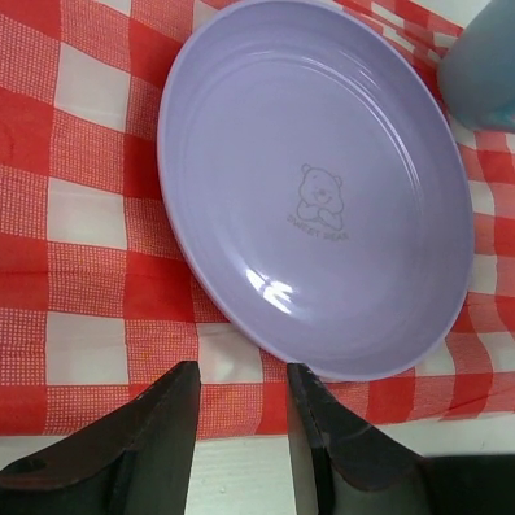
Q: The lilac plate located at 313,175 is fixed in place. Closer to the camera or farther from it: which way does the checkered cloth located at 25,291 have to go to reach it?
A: farther
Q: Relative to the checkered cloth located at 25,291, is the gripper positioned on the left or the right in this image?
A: right
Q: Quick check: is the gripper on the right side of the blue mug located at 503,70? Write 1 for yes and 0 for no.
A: 0
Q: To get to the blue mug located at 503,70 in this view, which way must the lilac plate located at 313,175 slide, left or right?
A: right
